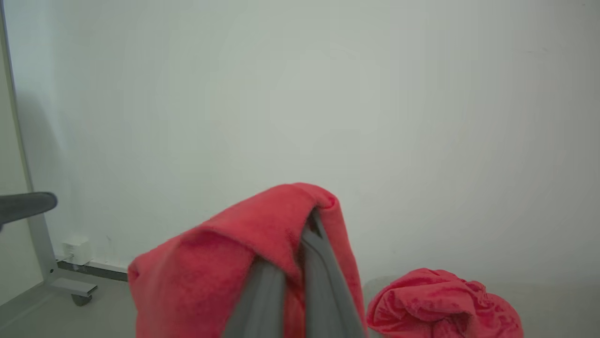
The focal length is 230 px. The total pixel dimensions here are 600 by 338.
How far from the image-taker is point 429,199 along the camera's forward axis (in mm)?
650

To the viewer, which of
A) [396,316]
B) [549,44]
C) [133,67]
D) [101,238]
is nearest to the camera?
[396,316]

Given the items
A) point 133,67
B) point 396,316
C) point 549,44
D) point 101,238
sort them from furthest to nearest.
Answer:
point 101,238 → point 133,67 → point 549,44 → point 396,316

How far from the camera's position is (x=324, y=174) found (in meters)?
0.678

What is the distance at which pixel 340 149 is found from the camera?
65.2 cm

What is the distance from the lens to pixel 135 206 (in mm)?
802

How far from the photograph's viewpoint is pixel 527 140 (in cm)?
56.5

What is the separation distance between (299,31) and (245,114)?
25.8 centimetres

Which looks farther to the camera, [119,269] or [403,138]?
[119,269]

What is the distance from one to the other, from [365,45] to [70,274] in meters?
1.300

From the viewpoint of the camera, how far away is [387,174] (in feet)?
2.131

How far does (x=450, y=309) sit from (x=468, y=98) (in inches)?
20.90

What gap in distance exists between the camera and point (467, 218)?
646mm

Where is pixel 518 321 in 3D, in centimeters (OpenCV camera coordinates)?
(27.5, 16.9, 27.1)

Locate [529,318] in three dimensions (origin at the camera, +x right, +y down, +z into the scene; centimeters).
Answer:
(34.6, 19.7, 32.4)

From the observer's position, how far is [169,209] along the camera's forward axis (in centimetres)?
78.4

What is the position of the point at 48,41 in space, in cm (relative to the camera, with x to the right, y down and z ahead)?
(-80.8, -47.1, 68.5)

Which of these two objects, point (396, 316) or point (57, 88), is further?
point (57, 88)

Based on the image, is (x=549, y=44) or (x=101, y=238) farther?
(x=101, y=238)

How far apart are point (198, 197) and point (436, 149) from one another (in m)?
0.729

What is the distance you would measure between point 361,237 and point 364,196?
0.441 feet

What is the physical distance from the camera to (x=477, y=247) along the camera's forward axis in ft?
2.177

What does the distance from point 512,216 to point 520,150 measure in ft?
0.605
